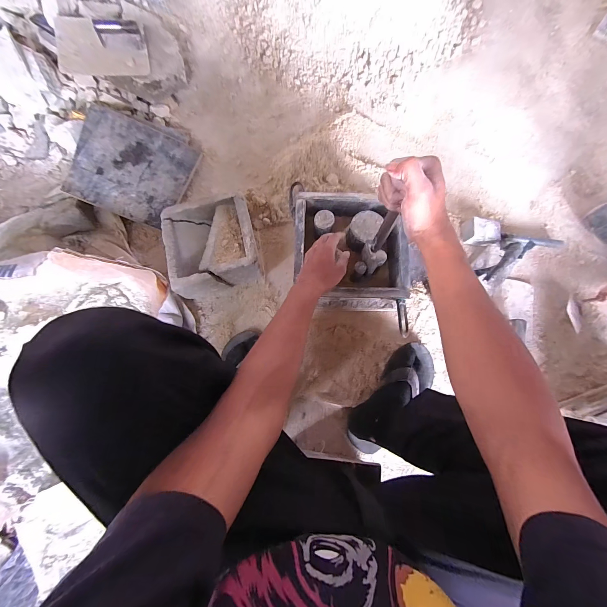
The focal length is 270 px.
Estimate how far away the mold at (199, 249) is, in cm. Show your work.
Endpoints: (203, 200), (219, 295)
Physical size: about 23.2 cm
Size in the image = sqrt((219 - 203)^2 + (295 - 200)^2) = 96 px
Distance = focal length * physical size / size in the image = 270 * 23.2 / 96 = 65.2 cm
